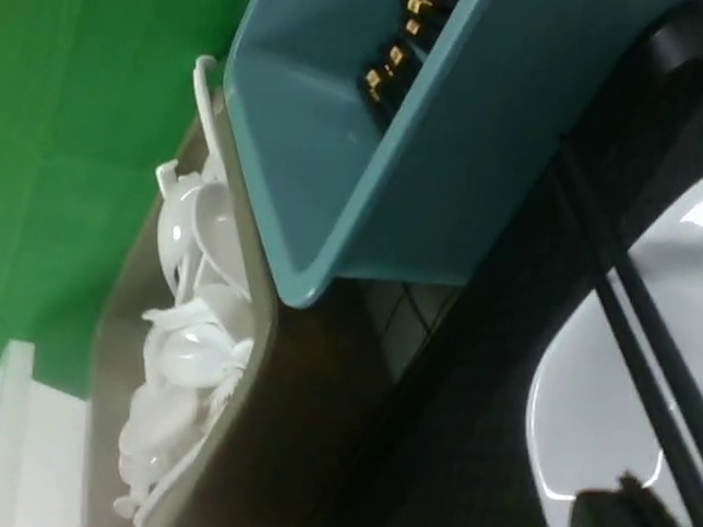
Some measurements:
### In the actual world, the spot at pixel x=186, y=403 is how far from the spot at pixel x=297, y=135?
0.161 metres

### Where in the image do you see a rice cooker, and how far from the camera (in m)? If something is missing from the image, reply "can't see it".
can't see it

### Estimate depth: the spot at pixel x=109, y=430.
0.637 metres

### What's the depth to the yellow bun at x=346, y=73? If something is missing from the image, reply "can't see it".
can't see it

